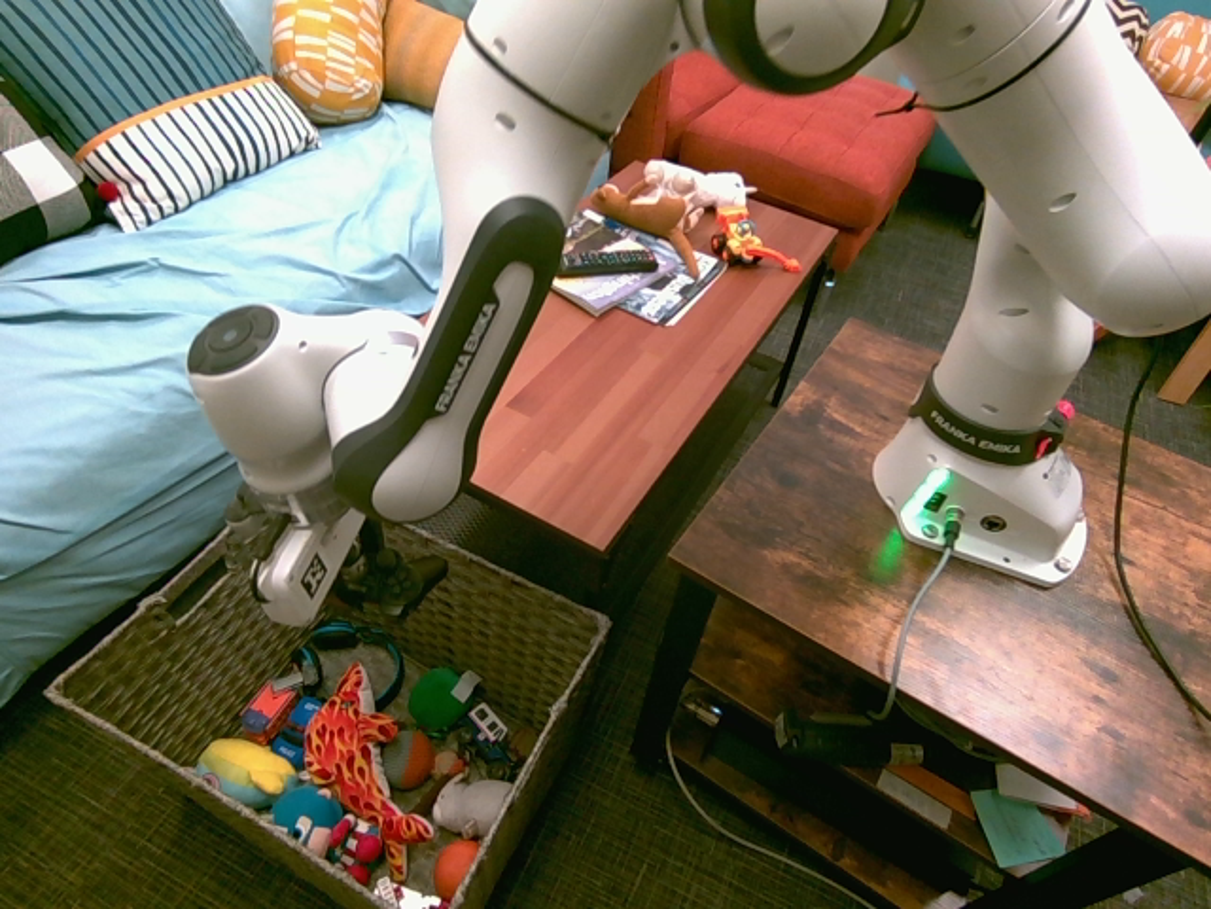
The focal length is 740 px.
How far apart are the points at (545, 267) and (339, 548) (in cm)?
36.1
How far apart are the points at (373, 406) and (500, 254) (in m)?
0.147
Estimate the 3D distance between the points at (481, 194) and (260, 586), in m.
0.364
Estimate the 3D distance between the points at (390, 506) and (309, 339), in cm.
13.6
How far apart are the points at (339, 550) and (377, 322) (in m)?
0.229
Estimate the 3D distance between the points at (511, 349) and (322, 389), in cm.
17.1
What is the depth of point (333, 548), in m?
0.673
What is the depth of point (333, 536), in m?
0.671
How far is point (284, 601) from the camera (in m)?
0.619
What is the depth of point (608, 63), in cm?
42.3
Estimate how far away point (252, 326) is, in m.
0.525
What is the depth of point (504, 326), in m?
0.478
